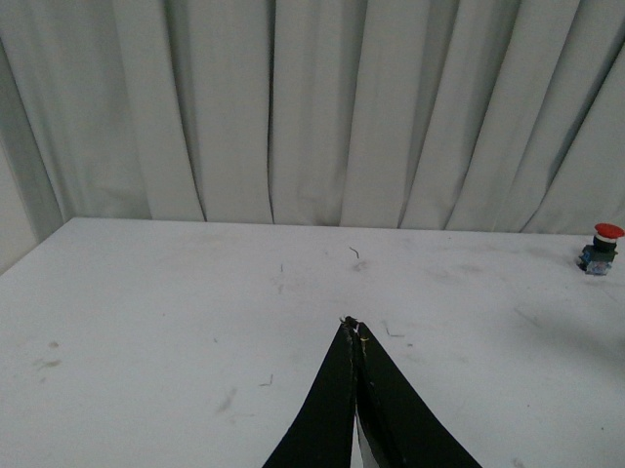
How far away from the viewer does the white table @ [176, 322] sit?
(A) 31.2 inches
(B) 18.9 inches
(B) 18.9 inches
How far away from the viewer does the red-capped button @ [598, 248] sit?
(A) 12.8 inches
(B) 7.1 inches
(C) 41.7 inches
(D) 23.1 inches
(D) 23.1 inches
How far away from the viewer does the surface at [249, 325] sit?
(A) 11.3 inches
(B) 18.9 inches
(B) 18.9 inches
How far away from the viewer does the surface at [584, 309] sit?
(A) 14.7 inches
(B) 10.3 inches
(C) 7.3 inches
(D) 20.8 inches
(D) 20.8 inches
